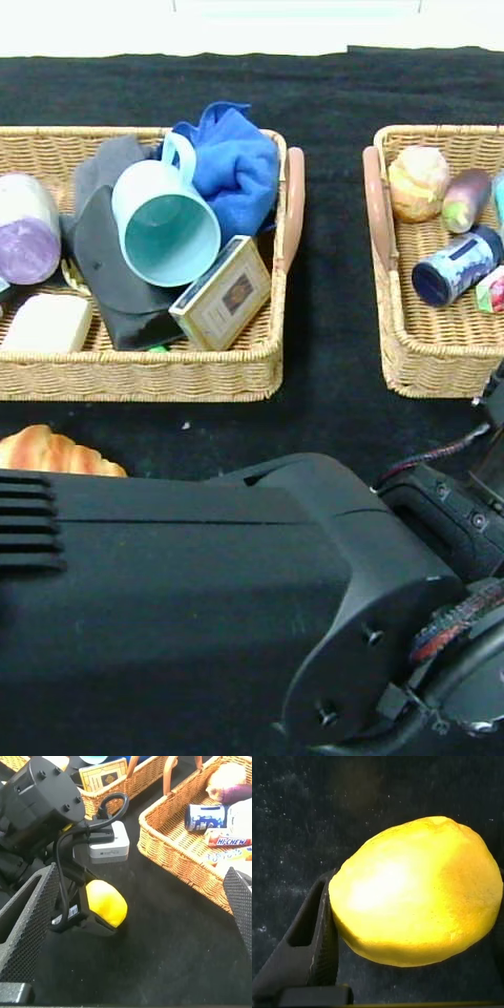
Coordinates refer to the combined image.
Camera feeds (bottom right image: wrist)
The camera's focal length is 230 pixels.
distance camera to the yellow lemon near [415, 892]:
7.8 cm
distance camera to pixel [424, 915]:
7.9 cm
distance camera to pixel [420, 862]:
7.9 cm
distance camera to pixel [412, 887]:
7.8 cm
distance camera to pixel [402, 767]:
13.2 cm
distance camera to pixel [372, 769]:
13.2 cm
